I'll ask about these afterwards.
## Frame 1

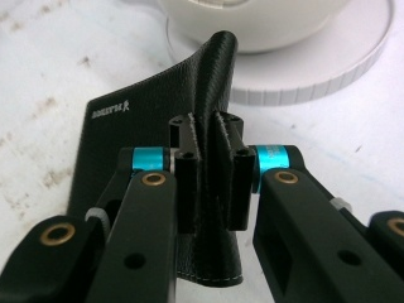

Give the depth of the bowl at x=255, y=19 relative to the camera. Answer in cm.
14.4 centimeters
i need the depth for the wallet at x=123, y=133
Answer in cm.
14.9 centimeters
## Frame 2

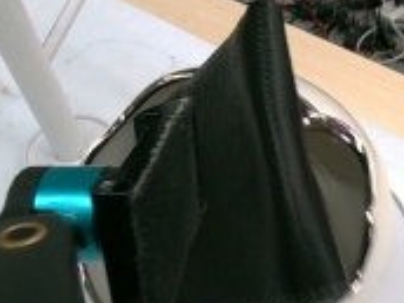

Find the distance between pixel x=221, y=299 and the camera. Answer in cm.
16.4 centimeters
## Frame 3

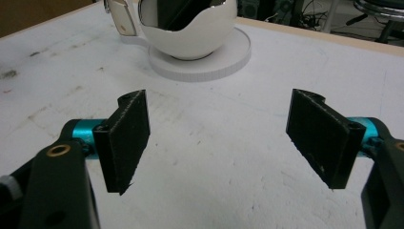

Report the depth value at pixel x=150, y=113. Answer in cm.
24.8 centimeters
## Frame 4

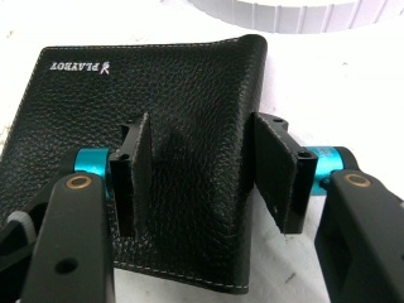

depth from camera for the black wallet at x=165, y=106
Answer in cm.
10.8 centimeters
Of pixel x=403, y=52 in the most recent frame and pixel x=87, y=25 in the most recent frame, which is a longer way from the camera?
pixel x=87, y=25 in the most recent frame
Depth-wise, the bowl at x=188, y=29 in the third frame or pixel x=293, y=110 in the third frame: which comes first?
pixel x=293, y=110 in the third frame
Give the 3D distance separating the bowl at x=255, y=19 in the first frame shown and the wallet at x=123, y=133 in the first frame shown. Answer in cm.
9.2 centimeters
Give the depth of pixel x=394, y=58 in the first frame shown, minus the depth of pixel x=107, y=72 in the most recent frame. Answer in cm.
7.5 centimeters
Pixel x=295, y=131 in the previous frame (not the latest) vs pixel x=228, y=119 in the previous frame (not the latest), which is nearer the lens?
pixel x=295, y=131 in the previous frame (not the latest)
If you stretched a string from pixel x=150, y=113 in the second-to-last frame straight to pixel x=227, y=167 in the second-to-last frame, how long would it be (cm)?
11.4 centimeters
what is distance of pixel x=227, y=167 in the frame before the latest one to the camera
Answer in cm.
18.8 centimeters
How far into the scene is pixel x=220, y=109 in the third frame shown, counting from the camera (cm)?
24.5 centimeters
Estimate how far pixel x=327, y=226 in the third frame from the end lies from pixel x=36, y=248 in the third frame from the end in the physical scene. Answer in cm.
9.3 centimeters
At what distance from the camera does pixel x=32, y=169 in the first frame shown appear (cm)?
19.0 centimeters
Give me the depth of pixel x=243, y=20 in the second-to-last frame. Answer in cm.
42.6 centimeters
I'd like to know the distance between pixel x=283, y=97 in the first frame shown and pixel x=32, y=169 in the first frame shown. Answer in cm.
18.3 centimeters
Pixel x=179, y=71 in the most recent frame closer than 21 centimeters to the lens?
yep
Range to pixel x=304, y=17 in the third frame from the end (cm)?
146.8 centimeters
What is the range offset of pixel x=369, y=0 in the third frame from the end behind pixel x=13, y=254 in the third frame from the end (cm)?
137.7 centimeters
